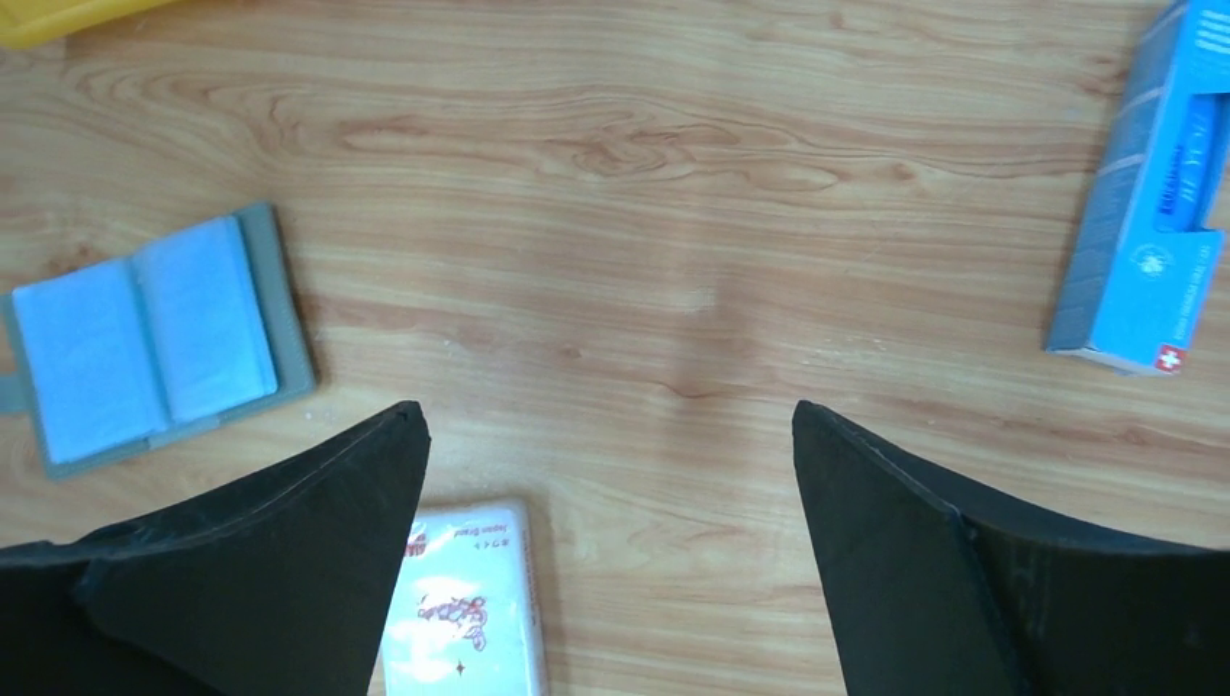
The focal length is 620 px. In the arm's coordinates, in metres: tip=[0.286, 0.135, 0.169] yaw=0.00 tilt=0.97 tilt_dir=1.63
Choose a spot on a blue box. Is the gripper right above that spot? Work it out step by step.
Blue box: pixel (1146, 253)
Where the gripper would land: (629, 411)
Offset right in the image ≈ 0.219 m
Offset up in the image ≈ 0.065 m
Image right, in the arm's axes = (cos(yaw), sin(yaw)) = (cos(0.00), sin(0.00)) = (1.000, 0.000)
Image up, in the arm's axes = (-sin(yaw), cos(yaw)) = (0.000, 1.000)
Move = offset right × image right + offset up × image up = 0.219 × (1.000, 0.000) + 0.065 × (0.000, 1.000) = (0.219, 0.065) m
Target = tip + move = (0.286, 0.135) + (0.219, 0.065) = (0.505, 0.200) m
Length of the move = √(0.219² + 0.065²) = 0.228 m
Lined up (within 0.02 m)? 0.228 ≥ 0.02, so no
